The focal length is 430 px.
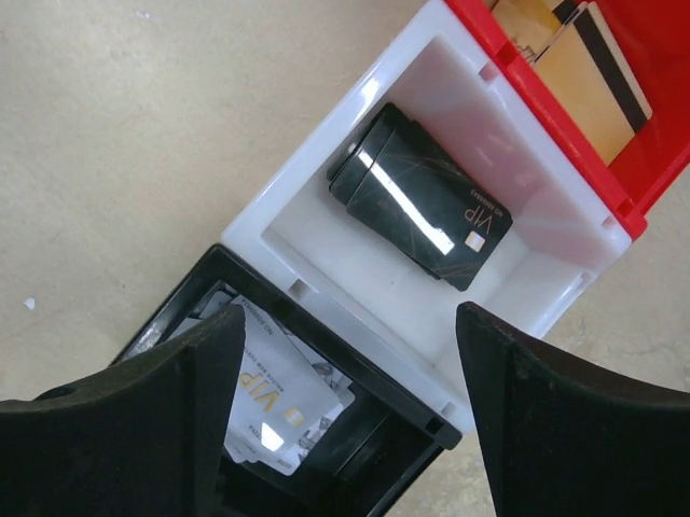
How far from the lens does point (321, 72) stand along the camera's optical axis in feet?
0.734

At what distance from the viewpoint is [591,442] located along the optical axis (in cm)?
6.5

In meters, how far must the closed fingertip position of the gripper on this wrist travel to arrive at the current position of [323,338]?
0.024

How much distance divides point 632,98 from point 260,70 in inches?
8.96

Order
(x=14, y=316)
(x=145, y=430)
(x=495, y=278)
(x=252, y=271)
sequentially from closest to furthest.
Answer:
(x=145, y=430), (x=252, y=271), (x=14, y=316), (x=495, y=278)

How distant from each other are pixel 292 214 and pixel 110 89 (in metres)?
0.107

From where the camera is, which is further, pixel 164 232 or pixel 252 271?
pixel 164 232

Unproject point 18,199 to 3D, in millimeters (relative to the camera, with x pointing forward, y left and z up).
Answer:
(202, 161, 31)

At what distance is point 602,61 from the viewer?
0.251 m

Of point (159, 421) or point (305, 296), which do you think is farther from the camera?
point (305, 296)

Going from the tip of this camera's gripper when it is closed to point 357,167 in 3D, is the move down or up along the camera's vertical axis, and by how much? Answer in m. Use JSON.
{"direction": "up", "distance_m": 0.066}

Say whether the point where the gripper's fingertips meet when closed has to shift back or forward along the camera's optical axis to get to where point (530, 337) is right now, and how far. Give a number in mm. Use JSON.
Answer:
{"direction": "back", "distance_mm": 43}

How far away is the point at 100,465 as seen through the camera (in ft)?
0.213

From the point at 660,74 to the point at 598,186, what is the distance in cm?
12.7

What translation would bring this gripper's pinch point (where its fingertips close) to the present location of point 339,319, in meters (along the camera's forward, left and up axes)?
(0.019, 0.004, -0.006)

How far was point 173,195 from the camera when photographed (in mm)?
218

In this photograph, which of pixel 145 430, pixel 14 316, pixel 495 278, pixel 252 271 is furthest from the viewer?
pixel 495 278

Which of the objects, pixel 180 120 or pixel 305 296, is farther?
pixel 180 120

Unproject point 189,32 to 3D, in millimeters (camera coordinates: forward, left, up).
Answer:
(206, 80, 114)

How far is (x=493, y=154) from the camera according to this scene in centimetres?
20.4

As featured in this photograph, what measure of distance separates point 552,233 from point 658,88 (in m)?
0.124

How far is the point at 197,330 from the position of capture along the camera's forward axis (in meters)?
0.114

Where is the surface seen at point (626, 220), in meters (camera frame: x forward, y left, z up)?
(0.192, -0.126, 0.020)

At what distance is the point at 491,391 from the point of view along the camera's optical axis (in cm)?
11.2

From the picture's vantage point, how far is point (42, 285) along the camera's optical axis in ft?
0.696

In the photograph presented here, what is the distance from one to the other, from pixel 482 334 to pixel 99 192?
7.67 inches

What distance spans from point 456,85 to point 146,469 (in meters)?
0.171
